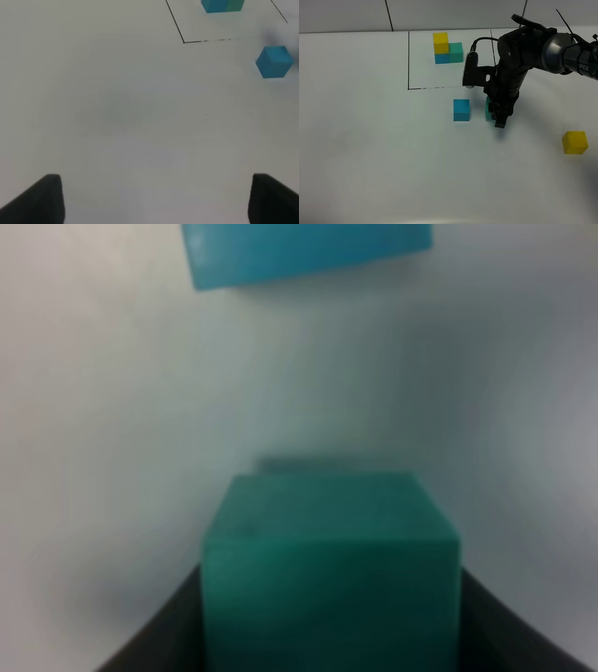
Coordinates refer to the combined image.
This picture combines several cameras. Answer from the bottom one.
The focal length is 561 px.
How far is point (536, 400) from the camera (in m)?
0.137
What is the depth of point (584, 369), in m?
0.136
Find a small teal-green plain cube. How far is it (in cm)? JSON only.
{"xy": [332, 569], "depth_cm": 9.2}
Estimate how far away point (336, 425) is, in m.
0.132
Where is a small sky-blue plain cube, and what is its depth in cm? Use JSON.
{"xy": [308, 246], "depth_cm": 10.2}
